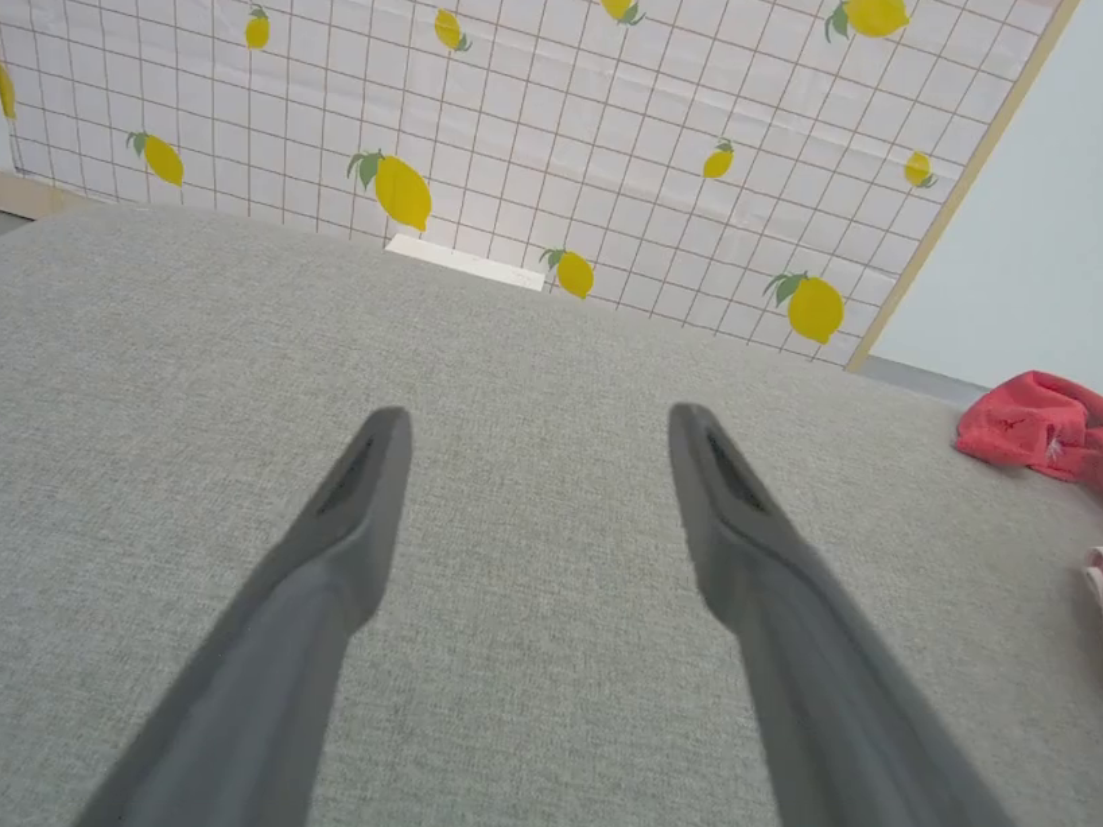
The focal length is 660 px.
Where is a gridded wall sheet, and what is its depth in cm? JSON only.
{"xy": [656, 105], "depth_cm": 78.3}
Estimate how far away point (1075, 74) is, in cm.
87.1
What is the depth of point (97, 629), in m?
0.18
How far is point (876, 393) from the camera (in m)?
0.40
